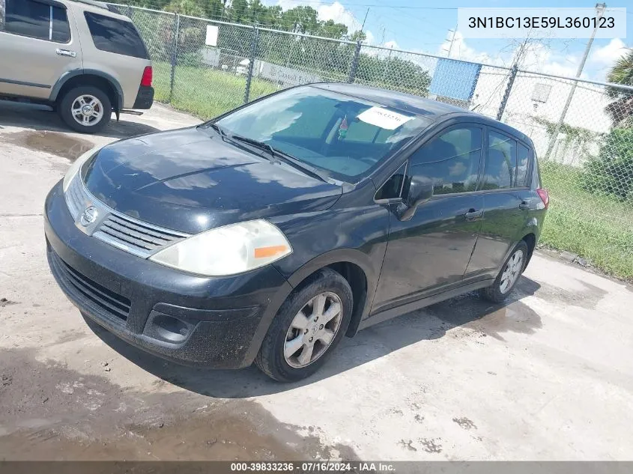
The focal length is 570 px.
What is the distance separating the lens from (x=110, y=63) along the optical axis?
336 inches

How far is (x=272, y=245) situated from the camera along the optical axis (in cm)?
288

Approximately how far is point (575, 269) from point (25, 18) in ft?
26.6

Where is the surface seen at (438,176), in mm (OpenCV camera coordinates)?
(853, -424, 3971)

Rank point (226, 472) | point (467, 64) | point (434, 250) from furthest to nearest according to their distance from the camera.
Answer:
point (467, 64) → point (434, 250) → point (226, 472)

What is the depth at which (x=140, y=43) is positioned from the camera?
8.95m

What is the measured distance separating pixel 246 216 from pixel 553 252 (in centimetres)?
614

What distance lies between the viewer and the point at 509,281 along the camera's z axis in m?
5.53

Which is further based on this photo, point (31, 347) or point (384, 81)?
point (384, 81)

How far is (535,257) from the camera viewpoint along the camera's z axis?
750cm

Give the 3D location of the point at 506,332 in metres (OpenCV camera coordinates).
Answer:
(1.66, 0.83, 4.96)

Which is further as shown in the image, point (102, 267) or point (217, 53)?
point (217, 53)

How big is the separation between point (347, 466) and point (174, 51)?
40.8 ft

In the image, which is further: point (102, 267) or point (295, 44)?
point (295, 44)

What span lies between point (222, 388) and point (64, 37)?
6834 mm

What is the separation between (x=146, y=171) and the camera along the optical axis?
323cm

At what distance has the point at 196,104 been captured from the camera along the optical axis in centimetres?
1320

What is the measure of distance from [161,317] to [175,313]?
0.09 metres

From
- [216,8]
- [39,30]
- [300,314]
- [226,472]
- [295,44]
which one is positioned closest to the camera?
[226,472]

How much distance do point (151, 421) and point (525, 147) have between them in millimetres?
4088

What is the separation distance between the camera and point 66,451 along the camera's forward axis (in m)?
2.52

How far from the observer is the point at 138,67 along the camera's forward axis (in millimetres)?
8883

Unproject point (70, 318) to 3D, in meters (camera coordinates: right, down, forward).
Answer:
(-1.54, 0.51, 3.57)
